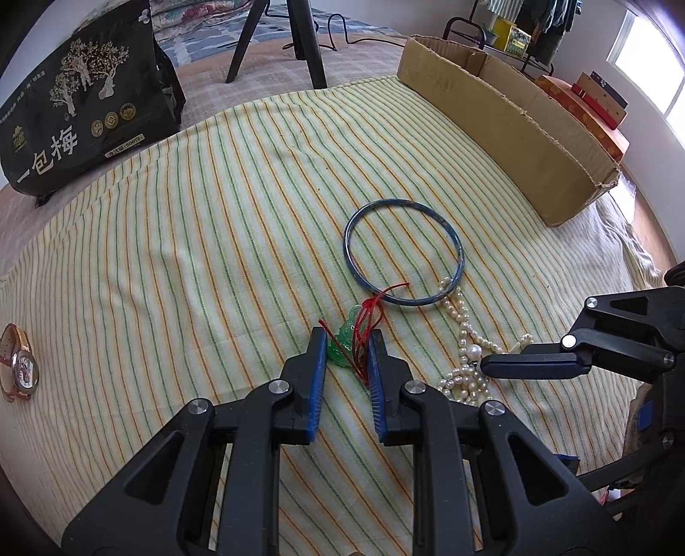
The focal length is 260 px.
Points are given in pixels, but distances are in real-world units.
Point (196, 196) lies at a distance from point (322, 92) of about 0.169 m.
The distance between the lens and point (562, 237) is 0.171 m.
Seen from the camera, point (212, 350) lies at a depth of 0.109 m.
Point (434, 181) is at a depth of 0.172 m.
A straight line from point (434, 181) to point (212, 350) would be 0.173 m long.
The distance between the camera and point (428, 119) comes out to 0.217 m.
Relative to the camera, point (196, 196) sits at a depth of 0.147 m.
